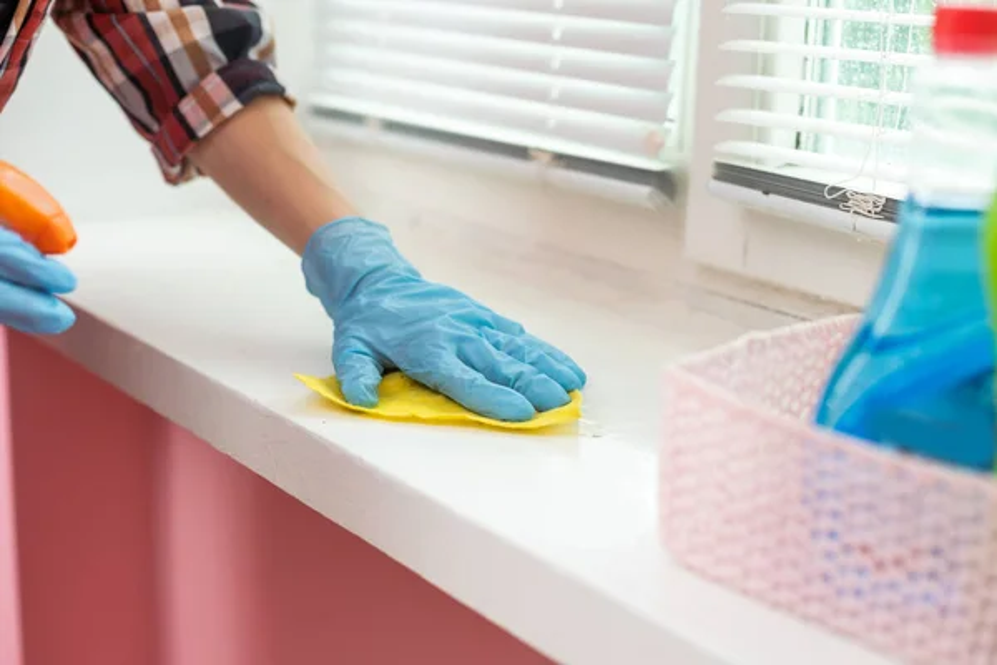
(1) How wide is the blue rubber glove seen at <426, 331>, so I know how far to open the claw? Roughly is fine.
Solution: 0.1 m
(2) Estimate how far from the lens the blue rubber glove seen at <426, 331> is. Roughly is fine.
Solution: 1.3 m
